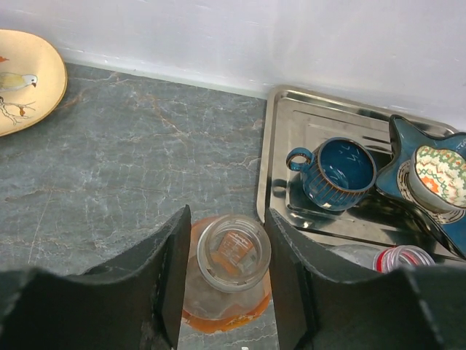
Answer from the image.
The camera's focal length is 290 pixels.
**Question:** If the glazed blue cup were shoved to the left across the picture, would it head toward the middle or the edge?
**Answer:** the middle

**Question:** If the camera were focused on the orange-liquid bottle near 227,288, would switching to the glazed blue cup mean focusing nearer?
**Answer:** no

**Question:** If someone meant to list the glazed blue cup and the orange-liquid bottle near 227,288 from left to right but mistakenly went right to left, which would they name first, the glazed blue cup or the orange-liquid bottle near 227,288?
**Answer:** the glazed blue cup

